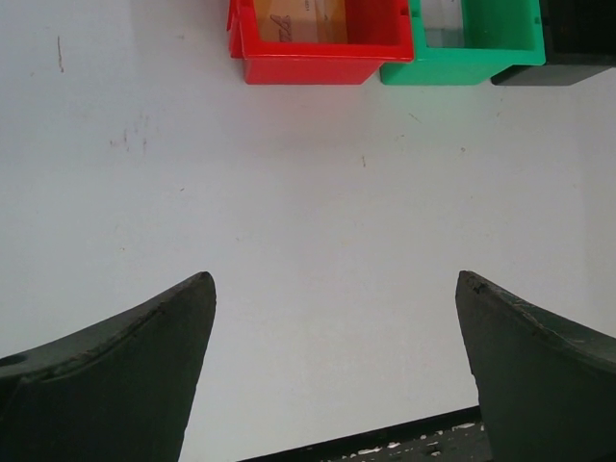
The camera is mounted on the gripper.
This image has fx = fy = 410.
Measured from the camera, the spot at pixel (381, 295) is 14.3 inches away.
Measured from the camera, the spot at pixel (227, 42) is 13.1 inches away.
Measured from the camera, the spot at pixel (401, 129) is 14.7 inches away.
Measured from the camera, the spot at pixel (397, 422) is 14.4 inches away.
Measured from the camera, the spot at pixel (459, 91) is 15.4 inches away.
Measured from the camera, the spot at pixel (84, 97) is 12.2 inches away.
